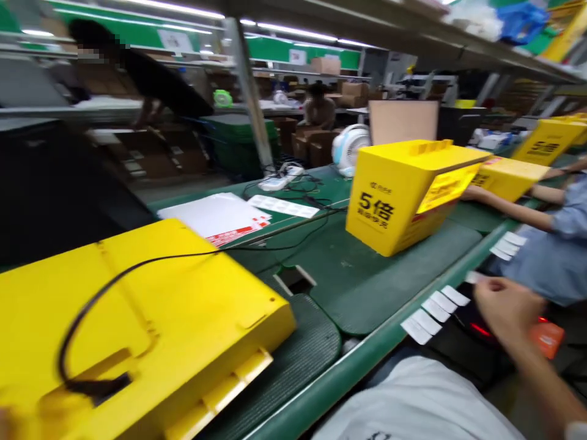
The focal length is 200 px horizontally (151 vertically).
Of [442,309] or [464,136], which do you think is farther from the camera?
[464,136]

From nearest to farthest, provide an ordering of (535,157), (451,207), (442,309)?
(442,309), (451,207), (535,157)

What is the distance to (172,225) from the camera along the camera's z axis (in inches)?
16.26

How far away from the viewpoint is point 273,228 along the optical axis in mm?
623

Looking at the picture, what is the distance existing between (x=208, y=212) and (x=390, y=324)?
26.90 inches

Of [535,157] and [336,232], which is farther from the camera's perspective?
[535,157]

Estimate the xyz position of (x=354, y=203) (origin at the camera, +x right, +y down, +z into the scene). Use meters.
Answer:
(0.163, -0.059, 0.499)

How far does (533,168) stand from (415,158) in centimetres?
67.7

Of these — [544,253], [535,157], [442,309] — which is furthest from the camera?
[535,157]

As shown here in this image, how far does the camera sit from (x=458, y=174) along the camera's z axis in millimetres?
336

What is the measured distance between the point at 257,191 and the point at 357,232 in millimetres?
499

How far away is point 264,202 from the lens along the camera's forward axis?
74.2cm

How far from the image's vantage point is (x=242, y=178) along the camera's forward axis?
1926 millimetres

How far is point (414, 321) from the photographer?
0.337m

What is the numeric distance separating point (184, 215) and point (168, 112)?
2257 millimetres

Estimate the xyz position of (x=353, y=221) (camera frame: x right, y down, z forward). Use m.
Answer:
(0.175, 0.005, 0.542)

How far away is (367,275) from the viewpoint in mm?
451

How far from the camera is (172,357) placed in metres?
0.211

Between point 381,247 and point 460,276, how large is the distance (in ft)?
0.661

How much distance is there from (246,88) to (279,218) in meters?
0.595

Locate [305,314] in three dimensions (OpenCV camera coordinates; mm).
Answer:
(27, 247, 388)

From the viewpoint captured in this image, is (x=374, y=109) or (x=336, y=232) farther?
(x=374, y=109)

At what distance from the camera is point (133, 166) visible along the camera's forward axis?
266.1 centimetres
